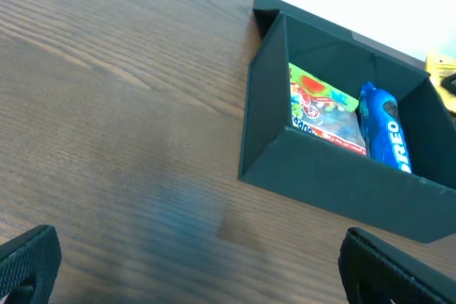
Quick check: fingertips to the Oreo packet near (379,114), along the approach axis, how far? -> 24.3 centimetres
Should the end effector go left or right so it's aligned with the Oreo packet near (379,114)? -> right
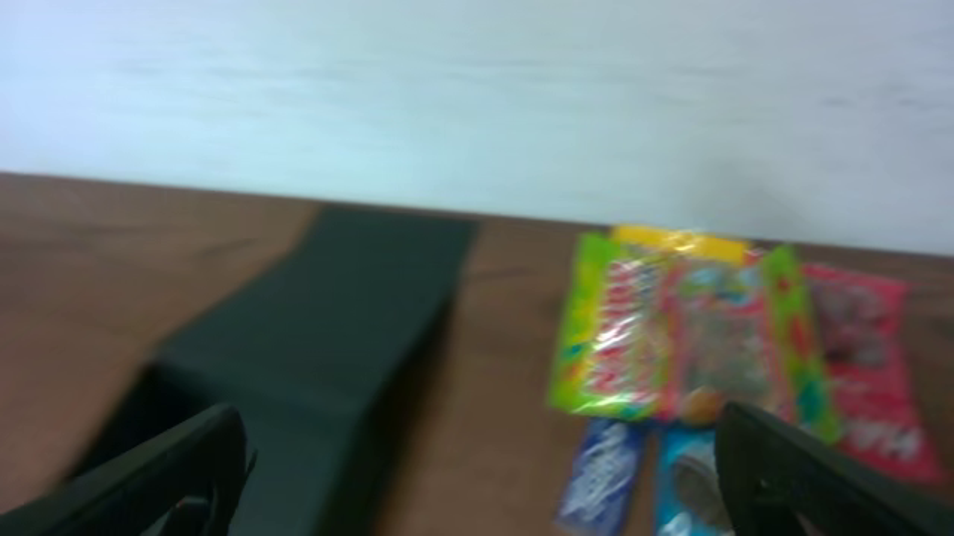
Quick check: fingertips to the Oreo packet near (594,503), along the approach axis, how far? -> 15.3 centimetres
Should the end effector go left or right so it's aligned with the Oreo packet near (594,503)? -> right
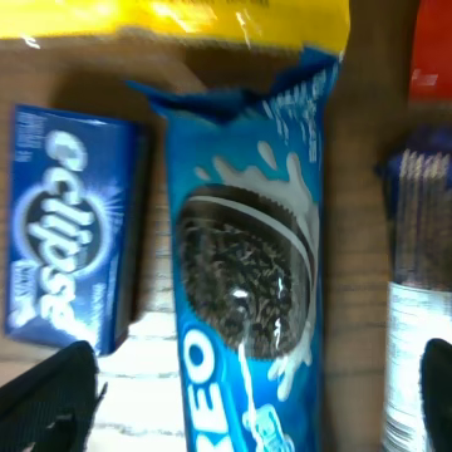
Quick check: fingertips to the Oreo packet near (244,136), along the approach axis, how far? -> 2.7 centimetres
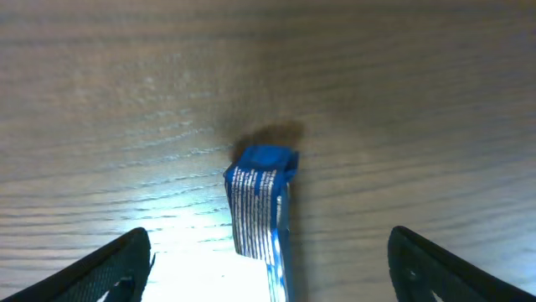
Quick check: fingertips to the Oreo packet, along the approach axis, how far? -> 2.7 centimetres
